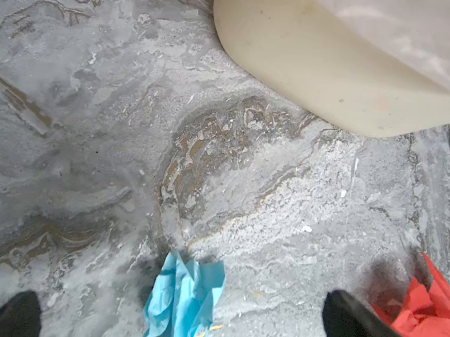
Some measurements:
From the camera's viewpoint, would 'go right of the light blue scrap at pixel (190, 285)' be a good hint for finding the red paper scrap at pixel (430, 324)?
yes

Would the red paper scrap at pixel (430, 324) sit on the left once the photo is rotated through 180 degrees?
yes

